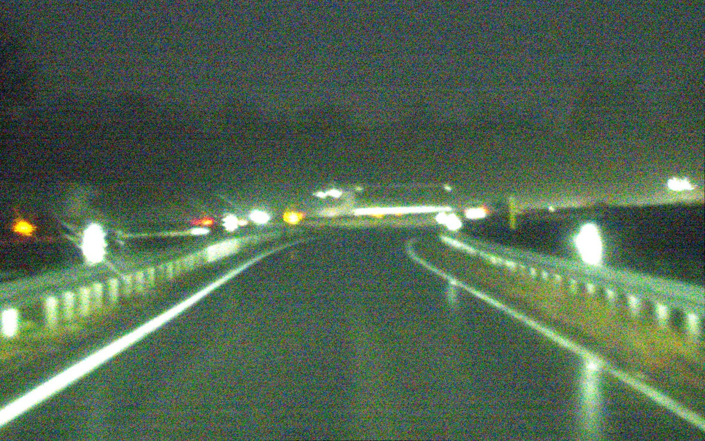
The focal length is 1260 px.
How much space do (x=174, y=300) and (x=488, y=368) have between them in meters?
9.98

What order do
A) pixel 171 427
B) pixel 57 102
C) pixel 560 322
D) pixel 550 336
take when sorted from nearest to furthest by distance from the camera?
1. pixel 171 427
2. pixel 550 336
3. pixel 560 322
4. pixel 57 102

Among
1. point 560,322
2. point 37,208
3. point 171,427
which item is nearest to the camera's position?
point 171,427

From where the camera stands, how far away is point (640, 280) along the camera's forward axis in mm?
15300

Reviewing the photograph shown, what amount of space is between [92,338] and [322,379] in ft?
15.0

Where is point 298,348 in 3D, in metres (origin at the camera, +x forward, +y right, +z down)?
(14.30, -0.59, 1.50)

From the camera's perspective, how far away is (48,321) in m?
17.3

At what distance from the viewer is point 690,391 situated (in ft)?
35.7

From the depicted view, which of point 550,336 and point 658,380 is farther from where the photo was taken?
point 550,336

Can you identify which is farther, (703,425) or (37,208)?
(37,208)

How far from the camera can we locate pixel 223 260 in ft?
119

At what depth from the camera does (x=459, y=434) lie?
28.6 ft

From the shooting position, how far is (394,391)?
10.9 metres

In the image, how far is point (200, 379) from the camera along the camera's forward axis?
38.2ft

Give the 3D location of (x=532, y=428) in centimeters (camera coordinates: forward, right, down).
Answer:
(910, 132, 153)

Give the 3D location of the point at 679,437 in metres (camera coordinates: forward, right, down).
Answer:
(8.80, 2.30, 1.54)

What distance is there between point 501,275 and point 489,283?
120 cm

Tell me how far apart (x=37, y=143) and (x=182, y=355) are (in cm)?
1461

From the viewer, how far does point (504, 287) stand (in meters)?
25.1

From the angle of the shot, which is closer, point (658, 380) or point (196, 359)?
point (658, 380)

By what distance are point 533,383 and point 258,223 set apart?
103 feet

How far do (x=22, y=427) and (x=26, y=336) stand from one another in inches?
222

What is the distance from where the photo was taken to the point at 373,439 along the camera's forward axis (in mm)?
8651
